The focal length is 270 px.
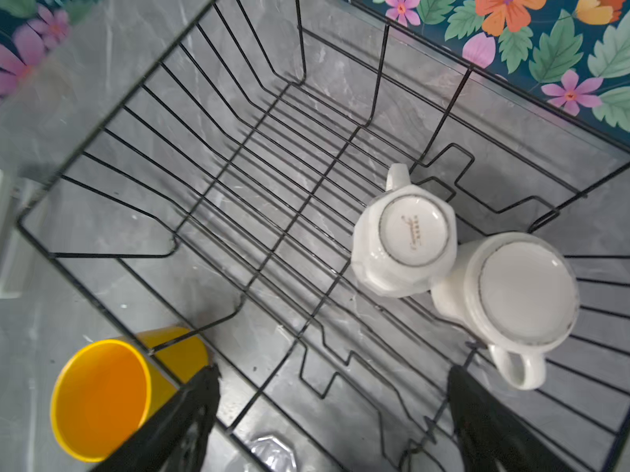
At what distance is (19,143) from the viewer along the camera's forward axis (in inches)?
15.88

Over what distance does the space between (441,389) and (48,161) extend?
576mm

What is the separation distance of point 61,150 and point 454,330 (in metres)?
0.561

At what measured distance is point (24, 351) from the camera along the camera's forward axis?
34.2 cm

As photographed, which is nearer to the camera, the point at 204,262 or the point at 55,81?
the point at 204,262

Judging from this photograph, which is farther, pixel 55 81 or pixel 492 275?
pixel 55 81

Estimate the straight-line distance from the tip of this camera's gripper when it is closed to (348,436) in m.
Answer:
0.235

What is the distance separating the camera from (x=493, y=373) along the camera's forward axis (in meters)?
0.269

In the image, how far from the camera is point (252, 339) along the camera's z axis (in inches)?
12.13

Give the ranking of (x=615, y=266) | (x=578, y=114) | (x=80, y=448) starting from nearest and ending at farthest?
1. (x=80, y=448)
2. (x=615, y=266)
3. (x=578, y=114)

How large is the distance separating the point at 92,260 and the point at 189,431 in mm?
365

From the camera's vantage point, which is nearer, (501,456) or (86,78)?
(501,456)

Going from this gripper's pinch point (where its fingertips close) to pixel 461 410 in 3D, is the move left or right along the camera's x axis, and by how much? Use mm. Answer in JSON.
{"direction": "right", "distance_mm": 41}

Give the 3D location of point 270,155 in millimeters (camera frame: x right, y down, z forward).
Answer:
(-56, -100, 346)

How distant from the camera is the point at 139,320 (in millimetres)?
331

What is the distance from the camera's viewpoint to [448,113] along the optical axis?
260 mm

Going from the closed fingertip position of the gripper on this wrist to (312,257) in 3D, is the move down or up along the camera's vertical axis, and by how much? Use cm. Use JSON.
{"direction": "up", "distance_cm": 2.5}

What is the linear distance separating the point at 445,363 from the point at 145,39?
58.6 cm

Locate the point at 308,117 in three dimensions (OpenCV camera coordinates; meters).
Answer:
(-0.006, -0.147, 0.348)

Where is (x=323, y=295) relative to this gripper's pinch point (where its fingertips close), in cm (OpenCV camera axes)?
(0.6, 1.4, 20.2)

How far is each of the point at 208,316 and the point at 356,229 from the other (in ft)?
0.713

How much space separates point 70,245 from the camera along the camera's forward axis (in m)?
0.362

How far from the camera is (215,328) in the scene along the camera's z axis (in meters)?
0.316

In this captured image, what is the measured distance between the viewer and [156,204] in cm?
35.7

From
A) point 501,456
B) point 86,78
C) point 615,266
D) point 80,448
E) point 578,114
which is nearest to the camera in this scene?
point 501,456

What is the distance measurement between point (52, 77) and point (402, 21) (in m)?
0.534

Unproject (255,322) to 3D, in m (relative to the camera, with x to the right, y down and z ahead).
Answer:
(-0.067, 0.093, 0.311)
